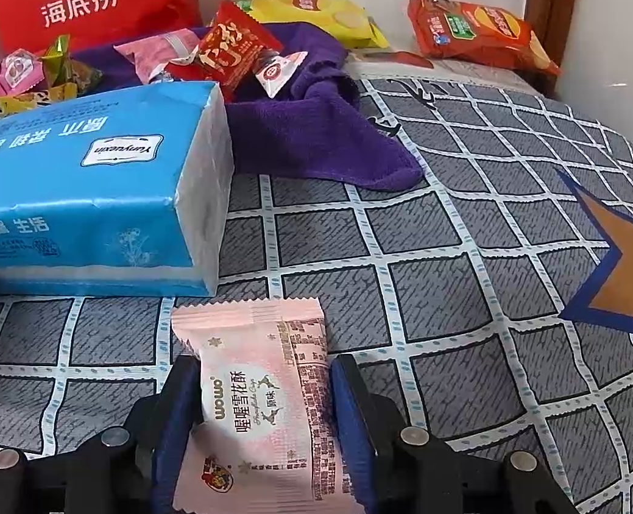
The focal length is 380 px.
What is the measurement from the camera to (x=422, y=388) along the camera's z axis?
119 millimetres

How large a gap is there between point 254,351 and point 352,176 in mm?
110

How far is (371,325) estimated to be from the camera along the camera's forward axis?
135 mm

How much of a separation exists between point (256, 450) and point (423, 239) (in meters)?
0.11

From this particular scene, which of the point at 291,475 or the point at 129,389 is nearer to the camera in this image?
the point at 291,475

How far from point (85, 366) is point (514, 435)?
155mm

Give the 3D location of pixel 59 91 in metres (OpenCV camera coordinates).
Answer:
(-0.185, -0.128, 0.212)

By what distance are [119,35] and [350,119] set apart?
0.30 meters

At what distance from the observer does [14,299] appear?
132 mm

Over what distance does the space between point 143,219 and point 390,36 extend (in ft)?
1.46

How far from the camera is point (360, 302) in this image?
0.14 m

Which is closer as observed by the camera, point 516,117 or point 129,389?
point 129,389

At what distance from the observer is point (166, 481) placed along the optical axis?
0.07m

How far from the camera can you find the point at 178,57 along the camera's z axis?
0.22m

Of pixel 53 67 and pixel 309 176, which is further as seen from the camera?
pixel 53 67

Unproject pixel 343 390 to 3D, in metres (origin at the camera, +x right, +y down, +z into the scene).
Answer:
(0.008, 0.036, 0.098)

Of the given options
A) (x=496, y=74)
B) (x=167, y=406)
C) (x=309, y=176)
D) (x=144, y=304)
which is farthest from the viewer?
(x=496, y=74)

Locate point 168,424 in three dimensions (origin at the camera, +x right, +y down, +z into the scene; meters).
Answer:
(-0.033, 0.039, 0.076)

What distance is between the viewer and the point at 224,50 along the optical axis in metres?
0.22

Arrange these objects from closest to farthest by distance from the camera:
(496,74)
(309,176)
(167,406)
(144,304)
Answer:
(167,406), (144,304), (309,176), (496,74)

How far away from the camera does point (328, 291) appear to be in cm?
14.4

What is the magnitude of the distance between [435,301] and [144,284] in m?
0.11

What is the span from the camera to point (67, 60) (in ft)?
0.78
